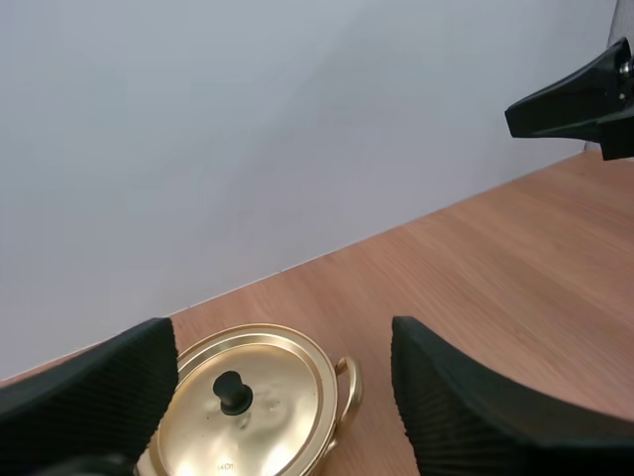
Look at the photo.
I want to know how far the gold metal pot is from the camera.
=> 30.7 cm.
